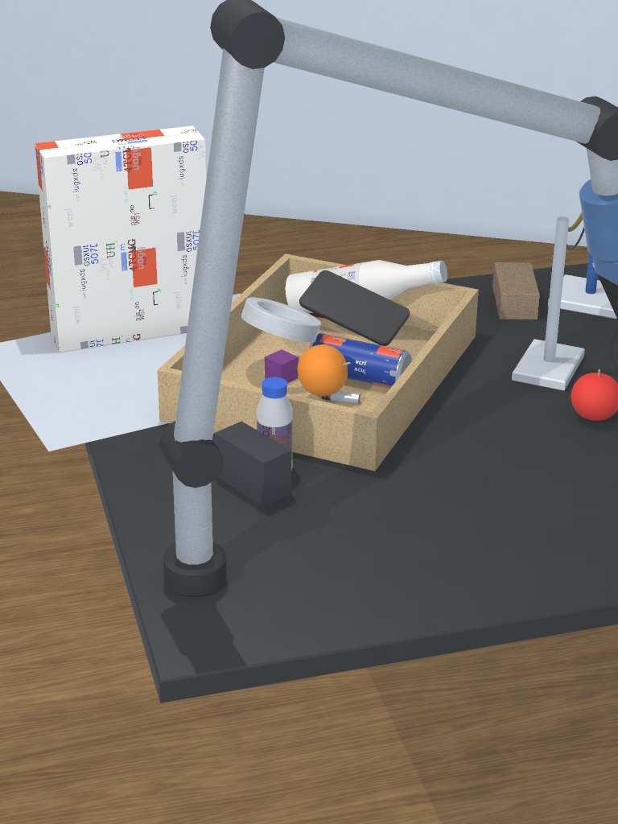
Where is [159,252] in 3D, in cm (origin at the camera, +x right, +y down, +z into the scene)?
(-20.8, -22.2, 213.5)

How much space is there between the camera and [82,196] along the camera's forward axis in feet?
6.747

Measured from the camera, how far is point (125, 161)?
2054 millimetres

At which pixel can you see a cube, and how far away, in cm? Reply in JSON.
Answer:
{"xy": [282, 365], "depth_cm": 205.6}

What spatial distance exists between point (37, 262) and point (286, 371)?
7.870 ft

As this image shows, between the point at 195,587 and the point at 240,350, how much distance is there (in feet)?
1.893

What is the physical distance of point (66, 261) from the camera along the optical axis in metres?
2.093

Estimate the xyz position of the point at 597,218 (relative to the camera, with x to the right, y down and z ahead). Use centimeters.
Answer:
(31.1, -20.9, 165.3)

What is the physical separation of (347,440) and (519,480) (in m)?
0.216

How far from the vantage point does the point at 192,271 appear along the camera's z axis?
2.168m

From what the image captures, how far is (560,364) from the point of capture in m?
2.106

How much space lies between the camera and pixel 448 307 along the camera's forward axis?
219.2 centimetres

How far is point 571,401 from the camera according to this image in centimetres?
199.9

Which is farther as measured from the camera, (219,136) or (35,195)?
(35,195)

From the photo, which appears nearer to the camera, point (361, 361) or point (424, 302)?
point (361, 361)

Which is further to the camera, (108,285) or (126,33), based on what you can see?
(126,33)

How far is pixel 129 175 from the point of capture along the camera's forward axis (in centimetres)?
206.5

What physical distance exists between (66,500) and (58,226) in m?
1.287
